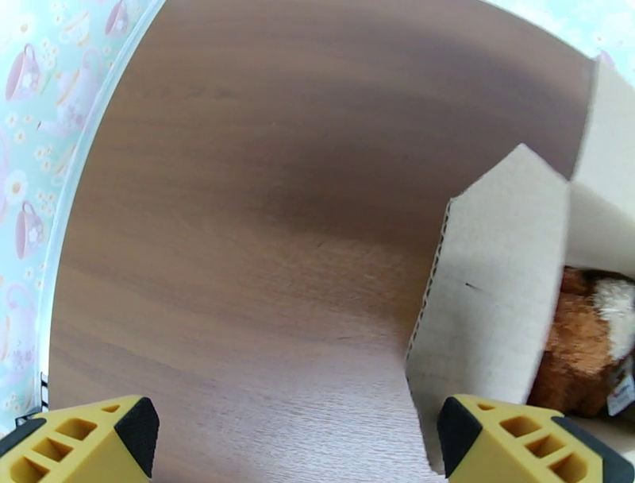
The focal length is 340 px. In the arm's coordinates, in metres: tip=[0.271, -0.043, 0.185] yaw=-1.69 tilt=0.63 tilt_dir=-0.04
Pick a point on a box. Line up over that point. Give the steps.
Box: at (523, 222)
Spot straight below the gripper: (314, 342)
Offset right in the image ~ 0.078 m
Offset up in the image ~ 0.060 m
Image right, in the arm's axes = (cos(yaw), sin(yaw)) = (cos(-1.69), sin(-1.69)) = (-0.119, -0.993)
Image up, in the arm's axes = (-sin(yaw), cos(yaw)) = (0.993, -0.119)
Move = offset right * image right + offset up * image up = 0.078 * (-0.119, -0.993) + 0.060 * (0.993, -0.119) = (0.050, -0.085) m
Goal = tip + move = (0.271, -0.043) + (0.050, -0.085) = (0.321, -0.128) m
Distance to move = sqrt(0.050**2 + (-0.085)**2) = 0.099 m
Lined up already (within 0.02 m)? 0.099 >= 0.02, so no
